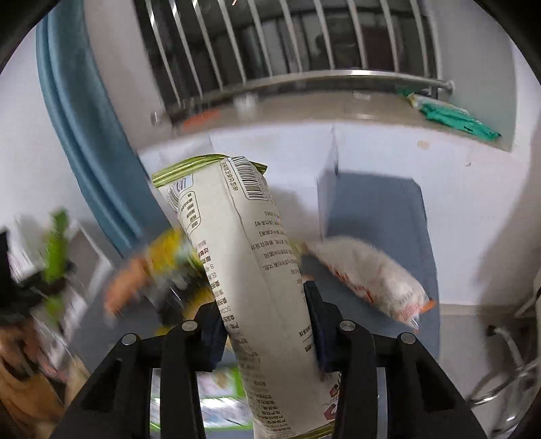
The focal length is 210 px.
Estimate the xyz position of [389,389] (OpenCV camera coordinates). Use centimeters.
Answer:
(4.7, 6.0, 5.1)

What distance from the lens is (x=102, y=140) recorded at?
1.585ft

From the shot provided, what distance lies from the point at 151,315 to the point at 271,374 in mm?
254

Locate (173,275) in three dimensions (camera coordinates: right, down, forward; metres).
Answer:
(-0.112, 0.052, 0.230)

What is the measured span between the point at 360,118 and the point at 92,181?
85.2 centimetres

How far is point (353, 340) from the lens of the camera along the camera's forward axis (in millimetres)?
65

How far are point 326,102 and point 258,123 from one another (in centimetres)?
26.1

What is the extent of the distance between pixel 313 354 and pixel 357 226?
25.6cm

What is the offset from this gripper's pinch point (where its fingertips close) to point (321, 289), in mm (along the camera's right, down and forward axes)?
(64, 31, 107)

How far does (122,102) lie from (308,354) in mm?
947

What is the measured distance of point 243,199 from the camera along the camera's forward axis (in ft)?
0.33

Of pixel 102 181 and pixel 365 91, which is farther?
pixel 365 91

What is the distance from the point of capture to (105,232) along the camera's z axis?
2.819 ft

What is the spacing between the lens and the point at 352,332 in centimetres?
6.9

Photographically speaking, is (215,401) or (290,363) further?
(215,401)

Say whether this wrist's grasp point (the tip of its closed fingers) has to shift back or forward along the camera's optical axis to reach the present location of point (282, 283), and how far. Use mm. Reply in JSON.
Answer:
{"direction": "back", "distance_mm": 41}

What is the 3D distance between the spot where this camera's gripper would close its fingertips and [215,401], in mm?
132

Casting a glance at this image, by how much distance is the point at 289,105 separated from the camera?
55.8 cm

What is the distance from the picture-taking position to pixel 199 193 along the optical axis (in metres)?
0.10

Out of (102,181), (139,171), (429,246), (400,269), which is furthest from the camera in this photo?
(139,171)

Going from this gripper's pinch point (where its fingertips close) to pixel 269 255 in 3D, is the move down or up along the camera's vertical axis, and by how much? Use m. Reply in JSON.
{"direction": "up", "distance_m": 0.026}

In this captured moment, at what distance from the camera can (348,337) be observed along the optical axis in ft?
0.22

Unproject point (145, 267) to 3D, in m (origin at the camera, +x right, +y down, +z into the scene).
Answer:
(-0.183, 0.053, 0.274)

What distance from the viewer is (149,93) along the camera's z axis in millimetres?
660

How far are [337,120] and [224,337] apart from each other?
16.42 inches

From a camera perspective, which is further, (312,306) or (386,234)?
(386,234)

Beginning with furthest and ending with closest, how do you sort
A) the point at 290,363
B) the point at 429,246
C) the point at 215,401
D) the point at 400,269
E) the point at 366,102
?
the point at 366,102 > the point at 429,246 > the point at 400,269 > the point at 215,401 > the point at 290,363
